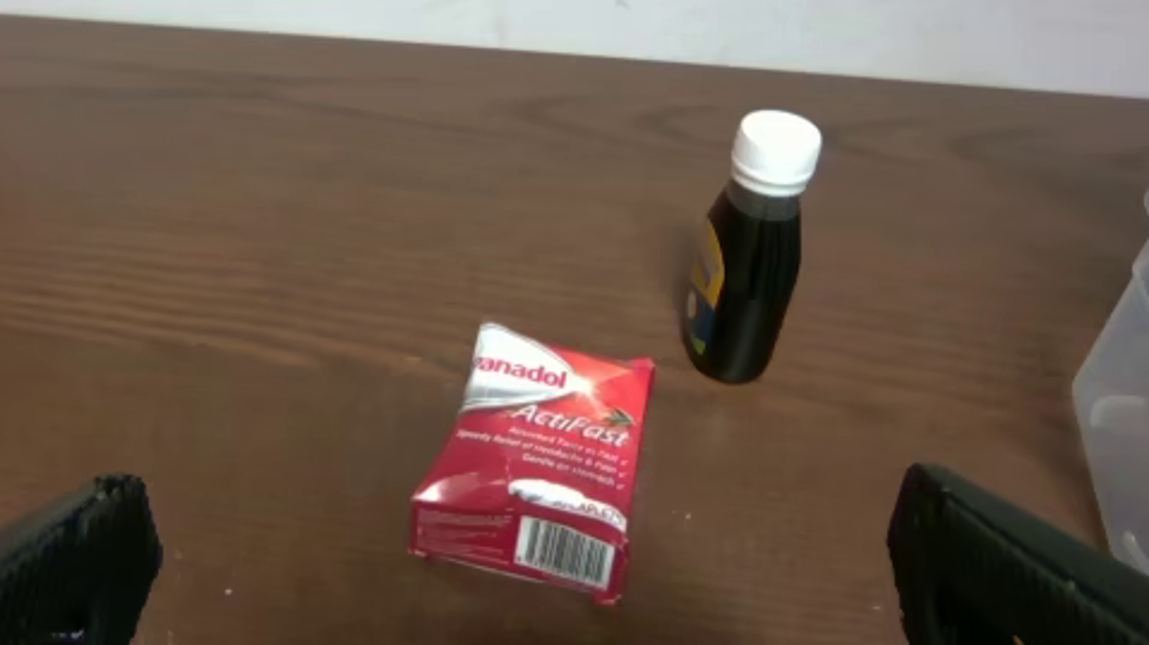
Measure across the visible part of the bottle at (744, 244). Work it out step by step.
Real size ≈ 3.7 cm
Opposite edges: (701, 235), (800, 257)
Size in pixels = √((800 - 701)² + (257 - 235)²) = 101 px
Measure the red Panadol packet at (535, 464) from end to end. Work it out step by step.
Real size ≈ 7.7 cm
Opposite edges: (510, 572), (562, 351)
Size in pixels = √((562 - 510)² + (572 - 351)²) = 227 px
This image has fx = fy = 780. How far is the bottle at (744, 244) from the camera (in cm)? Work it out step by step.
Distance = focal length × real size / size in pixels = 780 × 3.7 / 101 = 28.6 cm
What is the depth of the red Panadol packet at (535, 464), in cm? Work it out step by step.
Distance = focal length × real size / size in pixels = 780 × 7.7 / 227 = 26.5 cm
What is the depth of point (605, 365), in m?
0.285
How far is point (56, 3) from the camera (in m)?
0.609
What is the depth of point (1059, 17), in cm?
53.6
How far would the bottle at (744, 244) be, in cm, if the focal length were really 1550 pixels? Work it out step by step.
Distance = focal length × real size / size in pixels = 1550 × 3.7 / 101 = 56.8 cm
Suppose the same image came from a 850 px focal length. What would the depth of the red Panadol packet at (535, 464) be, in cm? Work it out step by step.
Distance = focal length × real size / size in pixels = 850 × 7.7 / 227 = 28.8 cm
